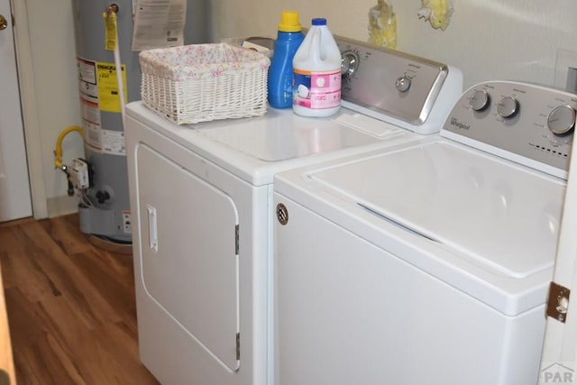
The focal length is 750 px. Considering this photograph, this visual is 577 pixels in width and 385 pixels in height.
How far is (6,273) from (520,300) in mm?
2336

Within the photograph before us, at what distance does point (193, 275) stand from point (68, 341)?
890mm

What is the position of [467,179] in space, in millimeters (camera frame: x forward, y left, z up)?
(1454, -349, 25)

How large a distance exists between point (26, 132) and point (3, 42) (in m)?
0.40

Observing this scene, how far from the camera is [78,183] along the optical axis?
3.08 meters

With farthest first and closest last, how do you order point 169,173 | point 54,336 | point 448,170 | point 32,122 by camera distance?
point 32,122
point 54,336
point 169,173
point 448,170

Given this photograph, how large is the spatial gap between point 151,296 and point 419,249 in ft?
3.65

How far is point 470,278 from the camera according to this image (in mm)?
1089

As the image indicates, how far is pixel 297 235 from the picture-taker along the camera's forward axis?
1.44 m

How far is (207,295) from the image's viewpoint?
69.5 inches

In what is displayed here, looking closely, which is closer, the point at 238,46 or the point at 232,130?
the point at 232,130

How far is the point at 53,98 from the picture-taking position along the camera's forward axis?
3240 millimetres

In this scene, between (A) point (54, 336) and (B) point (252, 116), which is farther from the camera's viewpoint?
(A) point (54, 336)

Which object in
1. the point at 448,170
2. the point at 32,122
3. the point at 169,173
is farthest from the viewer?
the point at 32,122

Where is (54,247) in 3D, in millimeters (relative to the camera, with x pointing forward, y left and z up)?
(3125, 980, -230)

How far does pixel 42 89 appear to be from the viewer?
126 inches

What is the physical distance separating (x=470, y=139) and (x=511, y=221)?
398 millimetres

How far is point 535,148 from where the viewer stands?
4.95ft

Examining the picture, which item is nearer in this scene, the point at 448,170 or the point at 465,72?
the point at 448,170

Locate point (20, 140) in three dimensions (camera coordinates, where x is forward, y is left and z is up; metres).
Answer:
(3.26, 1.17, 0.23)

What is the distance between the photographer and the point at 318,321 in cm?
144

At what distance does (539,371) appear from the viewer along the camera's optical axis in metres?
1.06

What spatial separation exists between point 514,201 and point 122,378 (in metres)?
1.44
